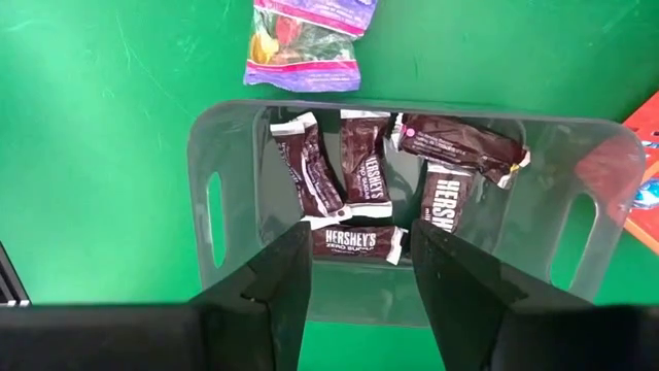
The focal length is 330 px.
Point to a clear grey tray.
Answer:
(220, 206)

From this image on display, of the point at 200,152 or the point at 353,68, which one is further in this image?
the point at 353,68

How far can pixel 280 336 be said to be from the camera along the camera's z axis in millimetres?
64

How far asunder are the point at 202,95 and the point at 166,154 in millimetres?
51

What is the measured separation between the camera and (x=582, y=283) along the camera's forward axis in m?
0.167

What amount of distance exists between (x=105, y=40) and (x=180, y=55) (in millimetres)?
49

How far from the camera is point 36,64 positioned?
21.9cm

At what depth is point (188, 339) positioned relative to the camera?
35mm

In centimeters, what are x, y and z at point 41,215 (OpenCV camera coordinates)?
(-22.5, 2.5, 26.1)

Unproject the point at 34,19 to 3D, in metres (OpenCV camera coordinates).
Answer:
(-0.184, -0.103, 0.209)

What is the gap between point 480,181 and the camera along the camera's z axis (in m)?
0.226

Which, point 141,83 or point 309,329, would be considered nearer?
point 141,83

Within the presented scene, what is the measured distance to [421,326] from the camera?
207 mm

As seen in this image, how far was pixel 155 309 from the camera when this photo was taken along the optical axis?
35mm

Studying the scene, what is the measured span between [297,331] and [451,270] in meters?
0.040

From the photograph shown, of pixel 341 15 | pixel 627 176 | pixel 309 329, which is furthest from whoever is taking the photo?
pixel 309 329

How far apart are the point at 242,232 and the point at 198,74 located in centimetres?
10.6

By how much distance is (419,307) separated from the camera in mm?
222
